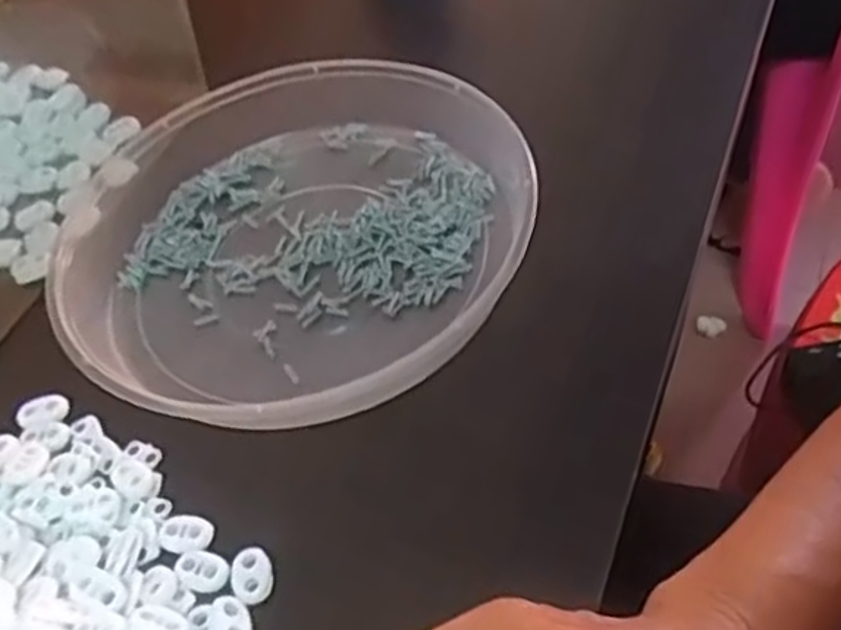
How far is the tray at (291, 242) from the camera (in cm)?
45.0
